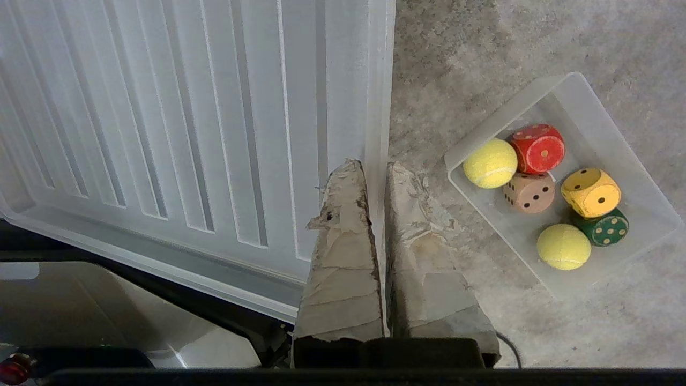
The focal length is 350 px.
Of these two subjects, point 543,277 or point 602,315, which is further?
point 602,315

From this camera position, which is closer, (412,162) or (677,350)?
(412,162)

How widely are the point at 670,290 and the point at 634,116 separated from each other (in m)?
0.312

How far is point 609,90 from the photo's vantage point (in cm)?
43.3

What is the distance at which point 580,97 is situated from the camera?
39.1 cm

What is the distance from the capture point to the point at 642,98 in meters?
0.435

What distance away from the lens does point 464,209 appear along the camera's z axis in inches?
19.82

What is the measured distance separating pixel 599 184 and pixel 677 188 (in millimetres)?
157

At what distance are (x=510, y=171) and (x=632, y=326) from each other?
41.5 cm

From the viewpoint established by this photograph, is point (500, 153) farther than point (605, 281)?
No

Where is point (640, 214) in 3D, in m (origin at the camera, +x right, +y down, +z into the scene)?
(0.404, 0.027, 0.459)

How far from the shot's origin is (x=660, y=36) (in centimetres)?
40.8

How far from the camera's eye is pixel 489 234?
51.7 centimetres

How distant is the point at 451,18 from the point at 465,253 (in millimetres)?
333

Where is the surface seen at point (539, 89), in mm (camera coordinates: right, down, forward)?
(226, -121, 390)

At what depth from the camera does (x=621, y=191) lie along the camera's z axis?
0.459 meters

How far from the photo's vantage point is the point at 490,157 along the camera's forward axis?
41.1 cm

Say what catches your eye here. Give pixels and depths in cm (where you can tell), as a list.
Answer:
- floor (482, 53): 42.2 cm
- green die (605, 228): 44.9 cm
- ribbed white panel (161, 108)
- tan die (530, 192): 43.6 cm
- red die (537, 148): 41.4 cm
- box (632, 236): 45.6 cm
